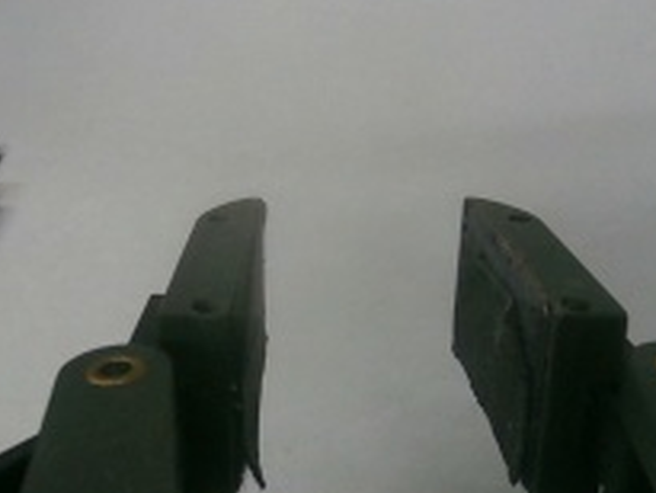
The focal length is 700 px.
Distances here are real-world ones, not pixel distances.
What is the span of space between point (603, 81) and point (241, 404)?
0.431 ft

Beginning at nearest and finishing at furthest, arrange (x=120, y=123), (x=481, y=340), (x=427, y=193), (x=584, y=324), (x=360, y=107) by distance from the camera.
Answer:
(x=584, y=324) → (x=481, y=340) → (x=427, y=193) → (x=360, y=107) → (x=120, y=123)

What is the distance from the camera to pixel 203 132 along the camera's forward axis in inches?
8.18

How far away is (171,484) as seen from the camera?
56 millimetres

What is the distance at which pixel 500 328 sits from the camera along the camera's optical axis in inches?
3.39

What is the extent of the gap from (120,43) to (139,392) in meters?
0.210

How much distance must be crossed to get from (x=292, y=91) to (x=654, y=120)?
9.7 cm

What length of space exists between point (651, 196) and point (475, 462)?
0.067 meters

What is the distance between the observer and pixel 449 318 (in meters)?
0.151

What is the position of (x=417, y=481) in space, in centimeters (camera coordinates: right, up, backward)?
(1.7, -4.5, -13.7)

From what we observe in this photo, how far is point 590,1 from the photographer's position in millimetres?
181

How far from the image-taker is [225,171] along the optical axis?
0.196 meters

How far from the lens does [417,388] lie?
0.478 ft

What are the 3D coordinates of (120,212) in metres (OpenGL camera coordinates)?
(-0.061, 0.010, -0.203)

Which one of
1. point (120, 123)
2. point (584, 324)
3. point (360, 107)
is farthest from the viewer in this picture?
point (120, 123)

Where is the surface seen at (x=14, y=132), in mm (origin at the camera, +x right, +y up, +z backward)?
(-112, 41, -243)

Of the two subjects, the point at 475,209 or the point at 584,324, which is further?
the point at 475,209

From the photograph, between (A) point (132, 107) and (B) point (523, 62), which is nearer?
(B) point (523, 62)

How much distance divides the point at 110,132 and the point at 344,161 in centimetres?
8.7

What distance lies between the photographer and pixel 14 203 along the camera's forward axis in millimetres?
222

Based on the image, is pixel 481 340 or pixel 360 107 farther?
pixel 360 107

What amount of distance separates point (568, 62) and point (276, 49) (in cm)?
8.8

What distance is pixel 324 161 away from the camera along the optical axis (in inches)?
7.29
